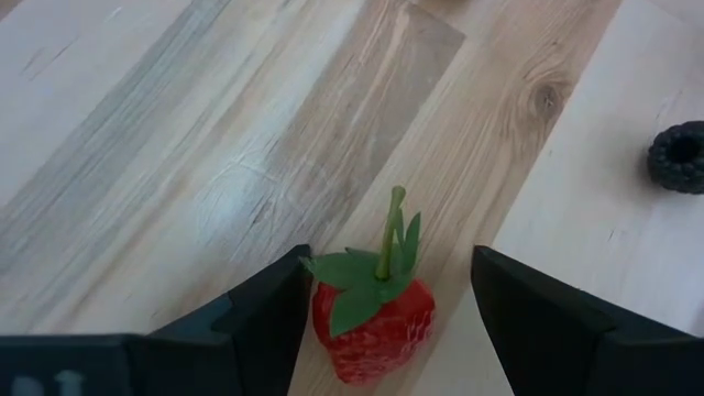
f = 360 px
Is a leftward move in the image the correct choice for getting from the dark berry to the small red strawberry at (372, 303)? yes
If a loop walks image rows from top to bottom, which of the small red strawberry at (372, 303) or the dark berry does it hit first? the dark berry
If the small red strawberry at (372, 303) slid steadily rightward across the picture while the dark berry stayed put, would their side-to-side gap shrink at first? yes
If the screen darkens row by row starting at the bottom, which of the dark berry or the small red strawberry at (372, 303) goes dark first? the small red strawberry
